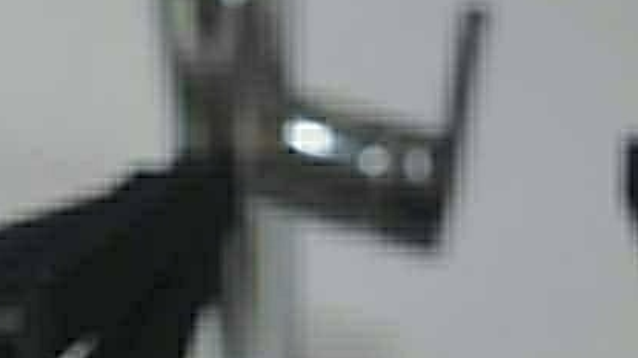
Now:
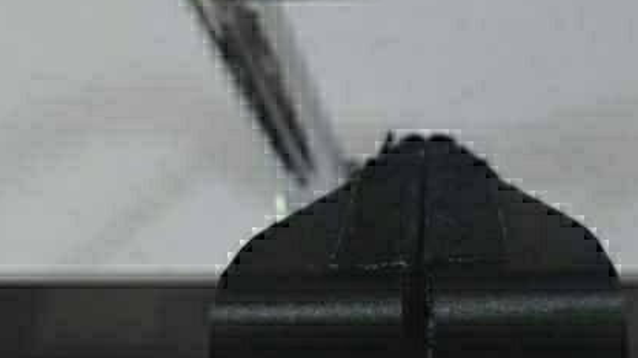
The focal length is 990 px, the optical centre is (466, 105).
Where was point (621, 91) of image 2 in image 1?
out of view
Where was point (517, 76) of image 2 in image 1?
[540, 308]
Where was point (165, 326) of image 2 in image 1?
out of view
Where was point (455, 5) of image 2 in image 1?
[489, 187]
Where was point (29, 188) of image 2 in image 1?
out of view
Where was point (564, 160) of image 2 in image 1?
out of view
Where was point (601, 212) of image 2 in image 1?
out of view
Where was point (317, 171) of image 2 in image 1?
out of view
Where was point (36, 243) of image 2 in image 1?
out of view
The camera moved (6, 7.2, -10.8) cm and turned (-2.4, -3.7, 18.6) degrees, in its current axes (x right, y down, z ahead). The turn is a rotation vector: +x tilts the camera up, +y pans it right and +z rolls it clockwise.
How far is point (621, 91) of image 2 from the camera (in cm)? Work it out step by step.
Same point in image 1: out of view, so can't triangulate
Depth by eye ~ 54.9 cm
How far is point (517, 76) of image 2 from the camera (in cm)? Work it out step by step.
Same point in image 1: (540, 308)
Lens distortion: small
Without the rotation = (540, 308) rotated by (2.4, 3.7, -18.6) degrees = (657, 223)
Disparity in y = 223 - 76 = 147 px
Pixels from centre = 223 - 105 = 118 px
Depth = (focal length * move down - pixels from centre * move ahead) / disparity = (990 * 7.2 - 118 * (-10.8)) / 147 = (7128 - (-1274.4)) / 147 = 8402.4 / 147 = 57.2 cm
